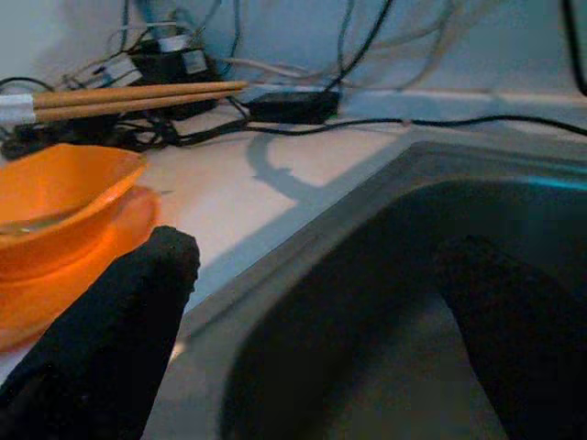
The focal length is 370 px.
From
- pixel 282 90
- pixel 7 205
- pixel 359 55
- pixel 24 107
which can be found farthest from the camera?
pixel 282 90

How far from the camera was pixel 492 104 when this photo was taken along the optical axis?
396 millimetres

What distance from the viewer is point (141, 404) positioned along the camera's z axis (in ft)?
0.223

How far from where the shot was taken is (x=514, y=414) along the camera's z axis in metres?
0.071

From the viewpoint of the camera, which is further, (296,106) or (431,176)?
(296,106)

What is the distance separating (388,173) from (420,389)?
0.685 ft

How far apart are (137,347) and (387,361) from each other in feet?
1.117

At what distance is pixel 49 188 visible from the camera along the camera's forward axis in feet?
1.167

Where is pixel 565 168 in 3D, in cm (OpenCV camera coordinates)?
(23.9, -4.1, 32.0)

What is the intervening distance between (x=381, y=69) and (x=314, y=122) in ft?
0.357

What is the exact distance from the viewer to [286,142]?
47.2cm

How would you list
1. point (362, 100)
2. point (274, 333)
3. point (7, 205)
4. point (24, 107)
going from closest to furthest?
1. point (24, 107)
2. point (274, 333)
3. point (7, 205)
4. point (362, 100)

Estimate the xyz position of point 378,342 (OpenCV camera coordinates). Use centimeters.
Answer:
(8.4, 12.5, 35.9)

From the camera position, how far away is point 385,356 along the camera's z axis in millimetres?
362

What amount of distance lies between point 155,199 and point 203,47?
0.419 metres

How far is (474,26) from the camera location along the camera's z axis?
0.368 metres

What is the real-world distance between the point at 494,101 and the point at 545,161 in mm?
97

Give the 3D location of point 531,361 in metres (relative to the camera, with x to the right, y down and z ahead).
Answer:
(0.044, 0.027, 0.068)

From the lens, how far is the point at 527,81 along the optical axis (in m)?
0.368

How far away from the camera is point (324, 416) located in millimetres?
301

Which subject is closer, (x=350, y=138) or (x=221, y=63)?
(x=350, y=138)

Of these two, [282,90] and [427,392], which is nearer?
[427,392]

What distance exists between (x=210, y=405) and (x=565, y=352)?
6.48 inches
